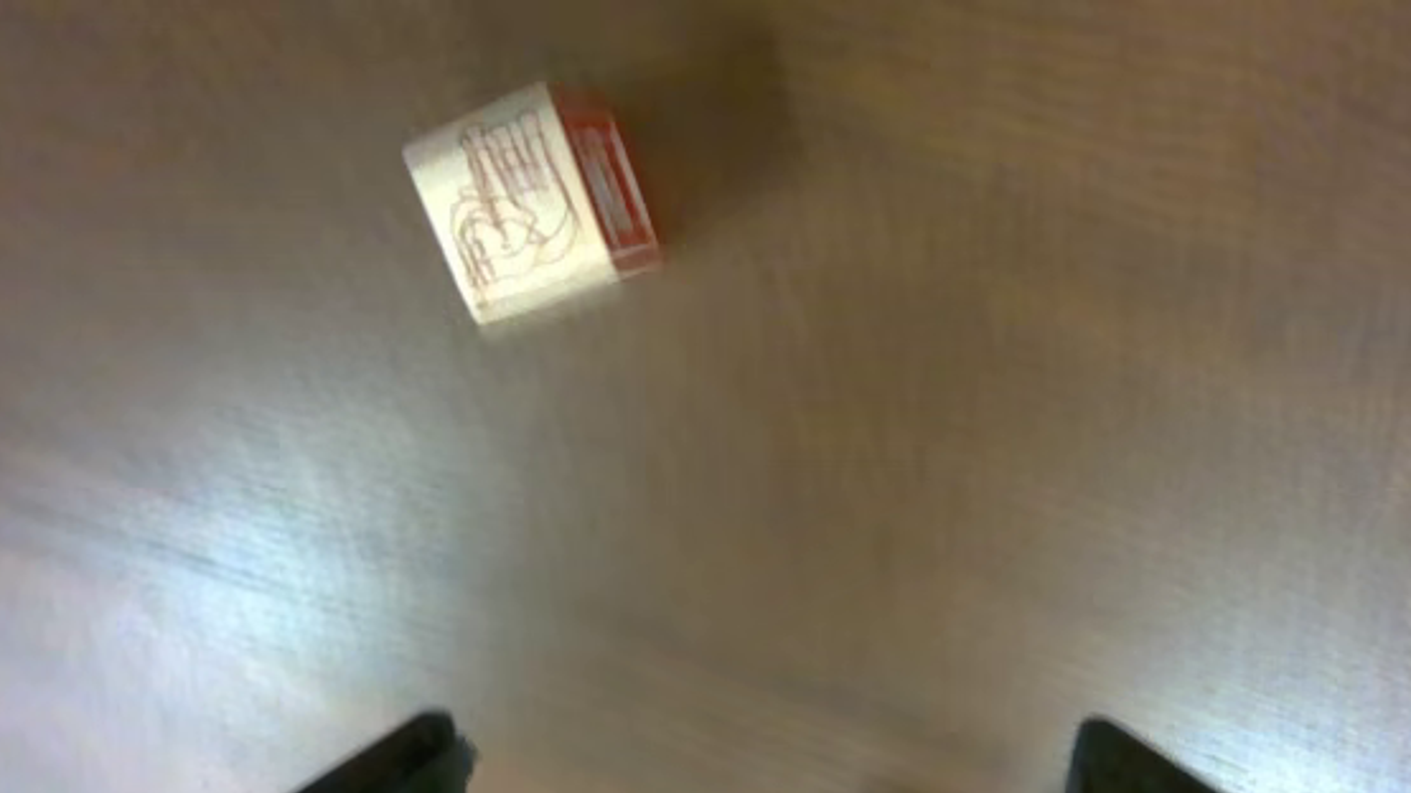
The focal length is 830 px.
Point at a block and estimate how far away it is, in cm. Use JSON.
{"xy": [522, 169], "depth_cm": 14.4}
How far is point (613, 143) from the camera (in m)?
0.15
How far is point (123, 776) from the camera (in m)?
0.26
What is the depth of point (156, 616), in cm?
23.5
